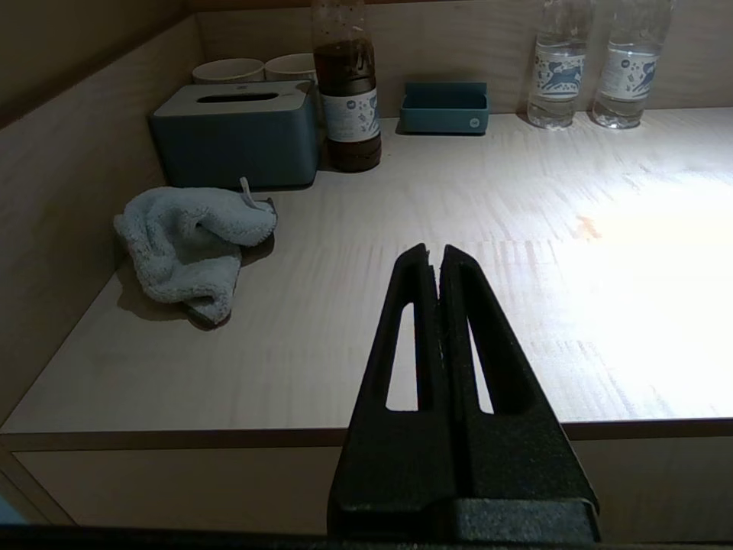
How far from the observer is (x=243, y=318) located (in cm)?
39.5

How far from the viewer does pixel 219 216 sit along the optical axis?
42.7 centimetres

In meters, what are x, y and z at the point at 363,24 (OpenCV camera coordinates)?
(-0.003, -0.253, 0.504)

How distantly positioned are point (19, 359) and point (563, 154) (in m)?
0.570

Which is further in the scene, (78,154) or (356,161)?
(356,161)

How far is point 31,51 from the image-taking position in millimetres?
386

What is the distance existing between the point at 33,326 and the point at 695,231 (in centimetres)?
55.4

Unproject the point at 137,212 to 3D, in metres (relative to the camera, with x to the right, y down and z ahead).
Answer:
(-0.184, -0.050, 0.410)

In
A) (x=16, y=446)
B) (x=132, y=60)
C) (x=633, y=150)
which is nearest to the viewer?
(x=16, y=446)

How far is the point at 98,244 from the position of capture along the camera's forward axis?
1.424 feet

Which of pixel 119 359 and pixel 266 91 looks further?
pixel 266 91

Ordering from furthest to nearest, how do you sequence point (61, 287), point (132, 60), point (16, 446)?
point (132, 60)
point (61, 287)
point (16, 446)

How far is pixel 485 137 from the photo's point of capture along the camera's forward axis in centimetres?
64.3

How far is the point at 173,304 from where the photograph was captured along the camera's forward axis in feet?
1.362

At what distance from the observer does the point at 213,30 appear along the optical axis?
650mm

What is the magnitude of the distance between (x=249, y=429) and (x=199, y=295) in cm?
13.6

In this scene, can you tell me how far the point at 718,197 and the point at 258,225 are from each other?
462 mm

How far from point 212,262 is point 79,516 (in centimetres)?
21.5

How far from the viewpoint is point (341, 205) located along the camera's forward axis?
1.726 ft

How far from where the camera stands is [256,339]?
37.5 centimetres

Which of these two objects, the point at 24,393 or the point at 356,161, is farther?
the point at 356,161

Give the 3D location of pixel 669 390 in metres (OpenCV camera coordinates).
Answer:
(0.197, 0.075, 0.309)

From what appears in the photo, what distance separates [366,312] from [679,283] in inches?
10.08
